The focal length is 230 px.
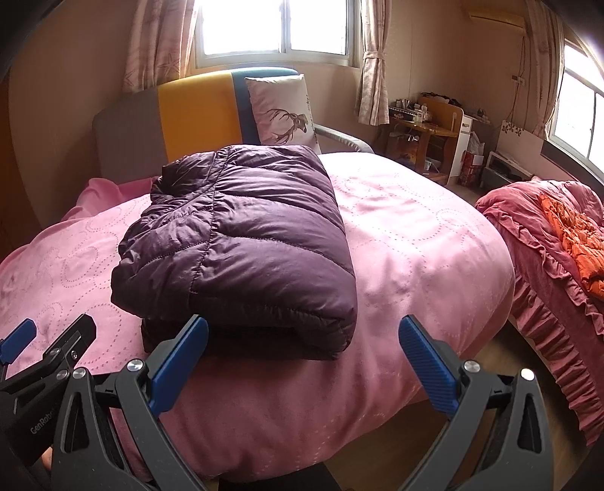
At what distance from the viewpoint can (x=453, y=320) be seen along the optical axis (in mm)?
253

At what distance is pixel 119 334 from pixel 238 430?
17.0 cm

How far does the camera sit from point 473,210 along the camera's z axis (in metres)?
0.42

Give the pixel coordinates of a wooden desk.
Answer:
[427,128]

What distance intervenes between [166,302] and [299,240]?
0.381 ft

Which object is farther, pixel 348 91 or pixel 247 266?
pixel 348 91

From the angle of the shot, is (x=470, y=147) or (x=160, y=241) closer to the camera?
(x=160, y=241)

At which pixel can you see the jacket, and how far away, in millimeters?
[242, 234], 185 millimeters

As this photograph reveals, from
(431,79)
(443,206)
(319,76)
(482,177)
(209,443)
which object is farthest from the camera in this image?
(482,177)

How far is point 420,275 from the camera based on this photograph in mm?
283

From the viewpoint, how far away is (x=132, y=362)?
0.208 feet

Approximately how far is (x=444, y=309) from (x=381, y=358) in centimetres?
11.7

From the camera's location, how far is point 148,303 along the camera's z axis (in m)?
0.14

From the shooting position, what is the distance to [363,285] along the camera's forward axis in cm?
27.6

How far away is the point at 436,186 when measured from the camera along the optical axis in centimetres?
50.6

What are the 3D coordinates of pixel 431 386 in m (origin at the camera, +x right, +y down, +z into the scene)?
(0.052, 0.053, 0.070)

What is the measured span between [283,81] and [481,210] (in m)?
1.04

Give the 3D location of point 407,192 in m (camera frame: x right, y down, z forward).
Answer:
(0.238, -0.135, 0.470)

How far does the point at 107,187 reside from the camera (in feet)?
2.33
